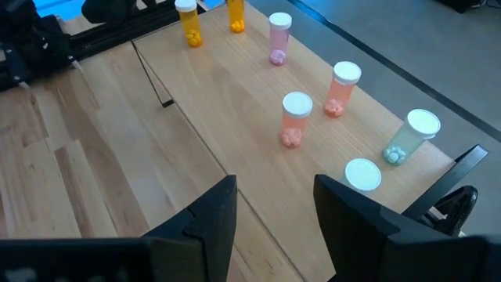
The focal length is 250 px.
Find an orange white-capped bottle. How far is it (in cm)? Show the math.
Pixel: (296, 103)
Endpoints: (283, 119), (307, 120)
Size in the image = sqrt((307 - 283)**2 + (120 - 119)**2) = 24 px
Actual size ~ 2.3 cm
Depth = focal length * actual size / size in the image = 250 * 2.3 / 24 = 24.0 cm
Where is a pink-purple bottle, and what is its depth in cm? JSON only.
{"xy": [280, 19], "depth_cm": 29.4}
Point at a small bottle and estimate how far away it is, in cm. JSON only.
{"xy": [419, 128], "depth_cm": 20.9}
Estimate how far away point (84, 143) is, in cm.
45.6
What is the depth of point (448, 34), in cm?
190.4
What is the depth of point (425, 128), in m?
0.208
